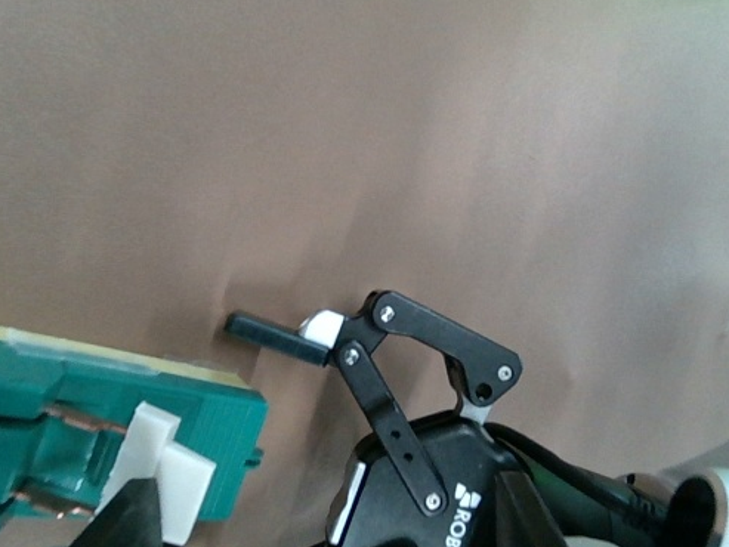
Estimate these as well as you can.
> please estimate depth for the point at (96,56)
Answer in a sentence.
It's about 172 millimetres away.
> Would you say the point at (574,221) sits under 600 millimetres away from the camera?
Yes
> So how far away from us is the point at (493,516) in this picture? Tell me briefly.
199 millimetres, roughly.
> Need depth of the point at (95,3) from the camera. Tell me briefly.
About 170 millimetres from the camera.
> What's the distance to the point at (207,240) from the camera position? Tell me briefly.
Roughly 203 millimetres from the viewpoint.
> Need depth of the point at (311,337) from the camera. Answer in a sentence.
I'd say 200 millimetres.
